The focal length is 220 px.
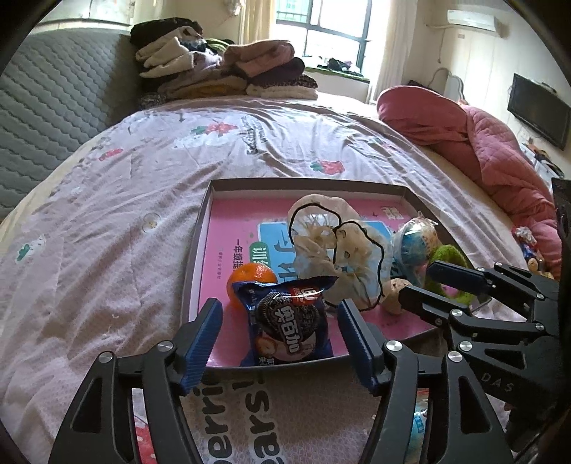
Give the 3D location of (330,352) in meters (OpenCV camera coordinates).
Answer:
(0.033, 0.073, 0.136)

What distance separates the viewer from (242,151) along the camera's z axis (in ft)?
1.27

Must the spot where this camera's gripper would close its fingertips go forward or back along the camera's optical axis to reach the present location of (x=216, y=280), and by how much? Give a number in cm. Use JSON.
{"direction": "forward", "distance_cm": 6.2}

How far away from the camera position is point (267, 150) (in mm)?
404

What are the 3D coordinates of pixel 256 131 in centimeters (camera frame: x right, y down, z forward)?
(-5.9, -26.3, 46.3)

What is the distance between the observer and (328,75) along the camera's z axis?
209.6 cm

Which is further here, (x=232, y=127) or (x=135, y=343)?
(x=232, y=127)

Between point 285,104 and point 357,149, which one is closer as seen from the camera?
point 357,149

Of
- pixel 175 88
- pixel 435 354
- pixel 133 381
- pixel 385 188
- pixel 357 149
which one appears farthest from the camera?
pixel 175 88

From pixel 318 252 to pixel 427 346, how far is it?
0.14m

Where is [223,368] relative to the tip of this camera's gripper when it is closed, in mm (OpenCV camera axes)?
(-34, 38, -18)

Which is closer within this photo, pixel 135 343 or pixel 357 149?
pixel 135 343

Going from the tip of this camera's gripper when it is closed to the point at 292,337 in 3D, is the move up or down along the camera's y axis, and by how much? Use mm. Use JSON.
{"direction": "down", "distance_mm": 24}

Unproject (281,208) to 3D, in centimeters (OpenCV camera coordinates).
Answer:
(-0.1, -4.6, 27.7)

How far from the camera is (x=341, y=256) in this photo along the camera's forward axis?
184mm

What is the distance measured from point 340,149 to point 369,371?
0.47m

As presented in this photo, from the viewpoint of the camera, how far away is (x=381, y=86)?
203.8 cm

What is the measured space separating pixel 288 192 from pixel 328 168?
13.8 centimetres

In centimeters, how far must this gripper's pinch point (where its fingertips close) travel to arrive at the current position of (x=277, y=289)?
0.9

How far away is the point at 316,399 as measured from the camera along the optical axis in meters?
0.13

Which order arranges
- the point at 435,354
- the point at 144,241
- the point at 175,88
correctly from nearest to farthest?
the point at 435,354, the point at 144,241, the point at 175,88

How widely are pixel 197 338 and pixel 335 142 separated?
0.51 meters

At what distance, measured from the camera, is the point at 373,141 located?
1.676 ft

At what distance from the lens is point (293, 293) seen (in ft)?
0.44

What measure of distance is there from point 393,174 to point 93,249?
0.53m

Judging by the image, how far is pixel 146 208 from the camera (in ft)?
0.81

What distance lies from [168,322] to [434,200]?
1.532 feet
